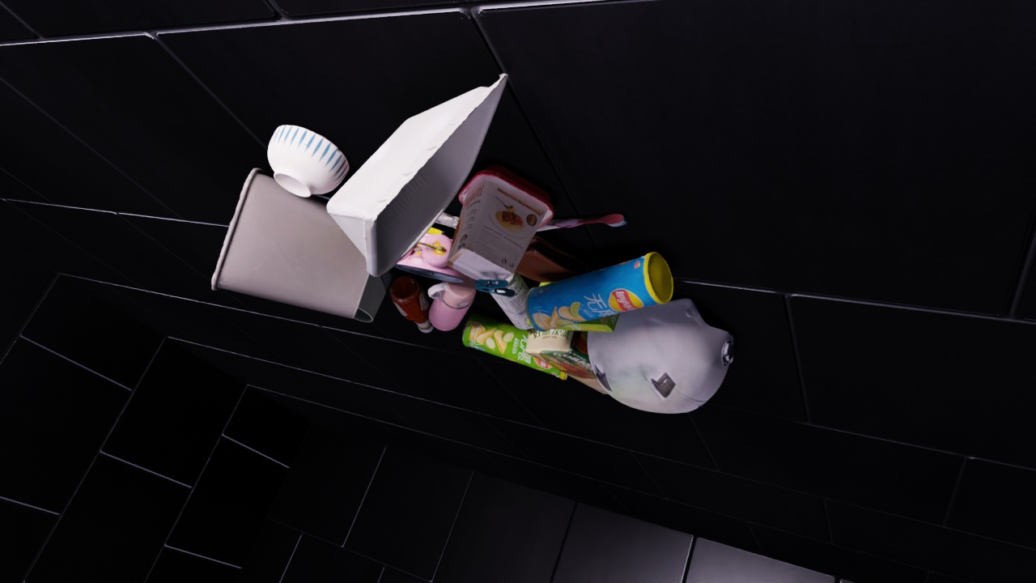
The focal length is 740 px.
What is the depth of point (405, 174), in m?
0.801
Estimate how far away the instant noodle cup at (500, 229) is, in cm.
98.1
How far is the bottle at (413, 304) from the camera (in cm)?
148.9
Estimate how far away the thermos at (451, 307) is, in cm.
135.8
